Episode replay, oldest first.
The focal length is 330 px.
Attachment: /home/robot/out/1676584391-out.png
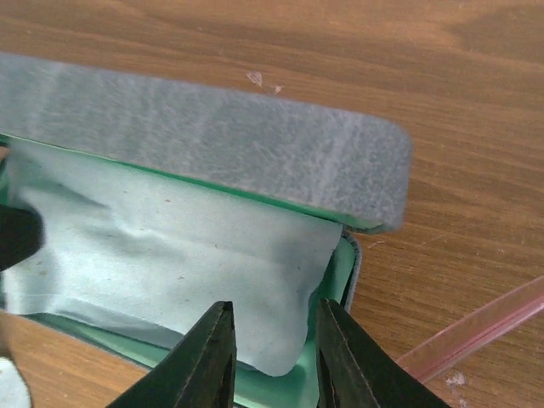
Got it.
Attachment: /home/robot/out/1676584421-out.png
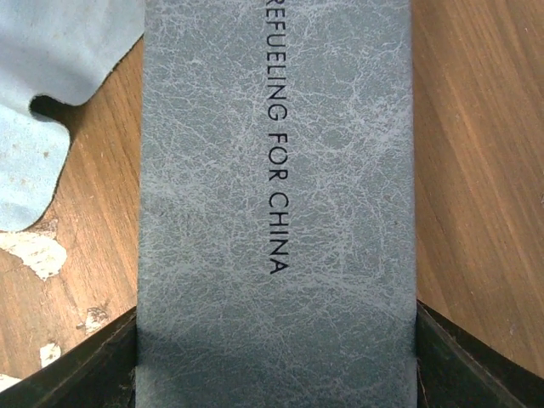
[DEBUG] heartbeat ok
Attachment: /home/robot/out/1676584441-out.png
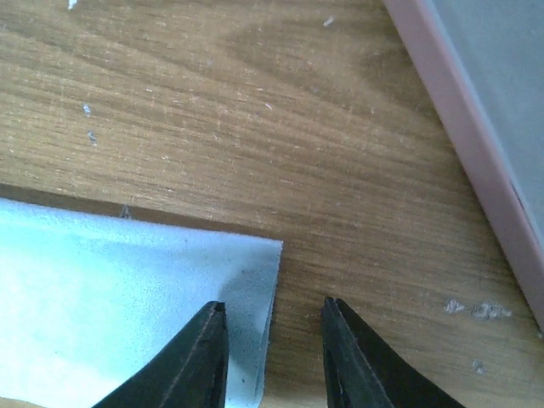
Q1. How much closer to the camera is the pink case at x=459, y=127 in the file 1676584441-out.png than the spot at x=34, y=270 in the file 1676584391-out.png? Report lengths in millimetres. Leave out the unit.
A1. 47

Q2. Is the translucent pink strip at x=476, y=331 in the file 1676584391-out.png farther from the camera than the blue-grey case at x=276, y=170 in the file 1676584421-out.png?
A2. yes

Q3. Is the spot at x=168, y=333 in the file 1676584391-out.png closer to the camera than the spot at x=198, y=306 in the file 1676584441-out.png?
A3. no

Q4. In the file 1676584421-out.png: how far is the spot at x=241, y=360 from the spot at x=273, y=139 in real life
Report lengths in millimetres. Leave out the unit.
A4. 51

